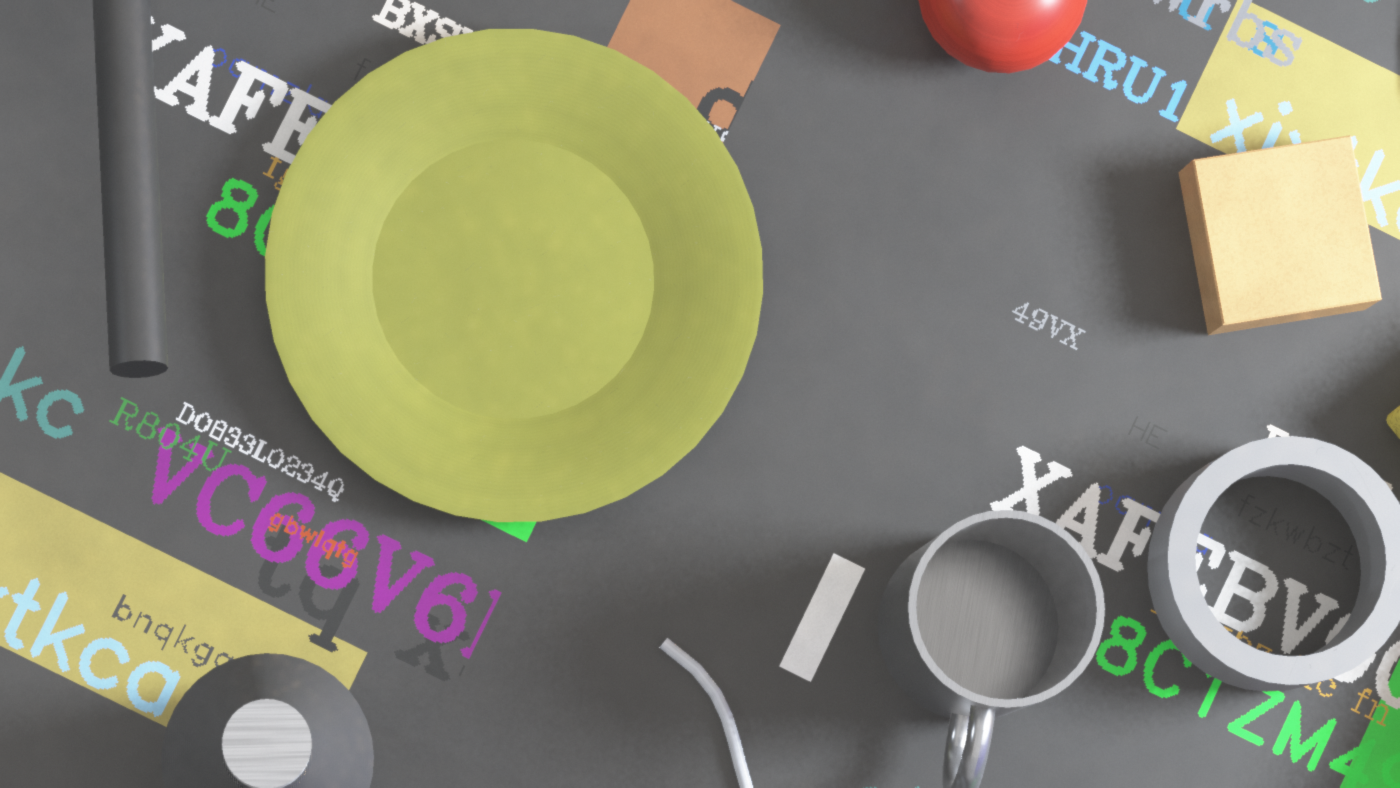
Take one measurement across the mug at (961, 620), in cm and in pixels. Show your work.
Real size ≈ 7.6 cm
Opposite edges: (900, 565), (1047, 697)
Size in the image = √((1047 − 900)² + (697 − 565)²) = 198 px
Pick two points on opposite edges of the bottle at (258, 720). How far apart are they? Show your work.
Real size ≈ 7.0 cm
Opposite edges: (169, 720), (366, 720)
Size in the image = 366 − 169 = 197 px
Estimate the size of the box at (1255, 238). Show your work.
Real size ≈ 7.0 cm
Opposite edges: (1193, 250), (1366, 219)
Size in the image = √((1366 − 1193)² + (250 − 219)²) = 176 px
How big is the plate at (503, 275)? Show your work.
Real size ≈ 19.7 cm
Opposite edges: (266, 275), (762, 275)
Size in the image = 762 − 266 = 496 px
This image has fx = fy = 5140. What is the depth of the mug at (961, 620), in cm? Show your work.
Depth = focal length × real size ÷ size in the image = 5140 × 7.6 ÷ 198 = 197.3 cm
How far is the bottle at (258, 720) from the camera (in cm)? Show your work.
Depth = focal length × real size ÷ size in the image = 5140 × 7.0 ÷ 197 = 182.6 cm
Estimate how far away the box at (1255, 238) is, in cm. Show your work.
Depth = focal length × real size ÷ size in the image = 5140 × 7.0 ÷ 176 = 204.4 cm
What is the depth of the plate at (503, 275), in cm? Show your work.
Depth = focal length × real size ÷ size in the image = 5140 × 19.7 ÷ 496 = 204.1 cm
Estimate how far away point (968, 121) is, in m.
2.078
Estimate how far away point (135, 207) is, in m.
1.932
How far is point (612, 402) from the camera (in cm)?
204.6
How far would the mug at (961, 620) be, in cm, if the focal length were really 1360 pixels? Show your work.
Depth = focal length × real size ÷ size in the image = 1360 × 7.6 ÷ 198 = 52.2 cm
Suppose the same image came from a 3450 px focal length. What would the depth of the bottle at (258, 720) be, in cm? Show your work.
Depth = focal length × real size ÷ size in the image = 3450 × 7.0 ÷ 197 = 122.6 cm
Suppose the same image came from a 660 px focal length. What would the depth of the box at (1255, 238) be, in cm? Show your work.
Depth = focal length × real size ÷ size in the image = 660 × 7.0 ÷ 176 = 26.2 cm
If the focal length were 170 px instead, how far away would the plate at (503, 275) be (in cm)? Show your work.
Depth = focal length × real size ÷ size in the image = 170 × 19.7 ÷ 496 = 6.8 cm
